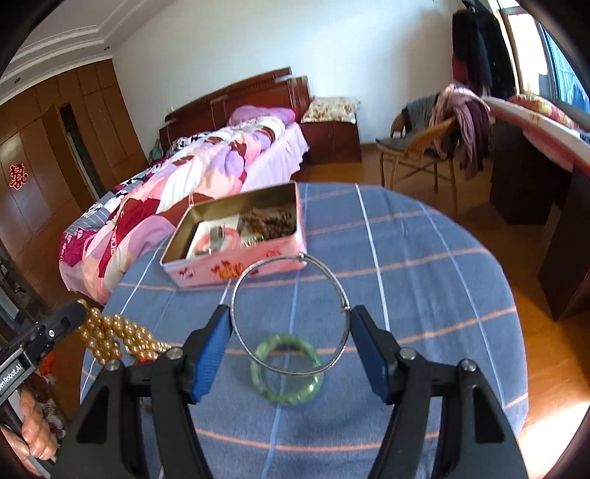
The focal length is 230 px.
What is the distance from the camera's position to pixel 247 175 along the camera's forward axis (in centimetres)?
106.6

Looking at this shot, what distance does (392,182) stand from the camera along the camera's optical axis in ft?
3.426

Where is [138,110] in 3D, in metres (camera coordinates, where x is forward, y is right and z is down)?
(2.379, -2.282, -2.153)

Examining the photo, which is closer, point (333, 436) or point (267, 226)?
point (333, 436)

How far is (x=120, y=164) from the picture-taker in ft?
8.130

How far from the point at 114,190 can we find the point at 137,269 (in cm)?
182.5

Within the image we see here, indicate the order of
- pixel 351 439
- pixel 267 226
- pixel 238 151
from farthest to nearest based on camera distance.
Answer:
pixel 238 151 > pixel 267 226 > pixel 351 439

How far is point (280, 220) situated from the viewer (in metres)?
0.321

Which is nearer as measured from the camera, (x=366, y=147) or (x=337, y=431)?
(x=337, y=431)

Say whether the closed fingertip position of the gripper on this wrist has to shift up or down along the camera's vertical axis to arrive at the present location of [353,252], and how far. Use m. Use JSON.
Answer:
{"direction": "up", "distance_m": 0.036}

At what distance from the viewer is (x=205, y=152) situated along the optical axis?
3.233 feet

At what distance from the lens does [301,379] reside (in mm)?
169

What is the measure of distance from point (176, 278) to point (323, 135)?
2.026 m

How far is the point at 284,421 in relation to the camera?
0.463ft

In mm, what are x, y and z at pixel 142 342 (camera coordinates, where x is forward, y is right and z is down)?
(153, -125, 79)

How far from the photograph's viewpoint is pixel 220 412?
0.155 meters

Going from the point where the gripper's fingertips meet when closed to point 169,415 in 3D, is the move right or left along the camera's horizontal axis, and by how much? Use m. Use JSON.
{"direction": "left", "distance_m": 0.034}

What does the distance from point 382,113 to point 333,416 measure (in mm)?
2535

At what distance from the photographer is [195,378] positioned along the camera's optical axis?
64 millimetres

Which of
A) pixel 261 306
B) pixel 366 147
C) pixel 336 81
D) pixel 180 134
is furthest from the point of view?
pixel 180 134

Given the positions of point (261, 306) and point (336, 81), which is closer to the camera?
point (261, 306)

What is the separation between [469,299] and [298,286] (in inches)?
7.33

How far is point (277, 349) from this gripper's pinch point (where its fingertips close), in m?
0.089

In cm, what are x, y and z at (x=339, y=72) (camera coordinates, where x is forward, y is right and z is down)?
(170.7, 52.4, -180.4)

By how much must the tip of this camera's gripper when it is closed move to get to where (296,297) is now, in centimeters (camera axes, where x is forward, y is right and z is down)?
(11.1, 0.8, 1.3)

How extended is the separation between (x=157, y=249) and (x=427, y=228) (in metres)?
0.450

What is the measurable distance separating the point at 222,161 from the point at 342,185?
2.359 ft
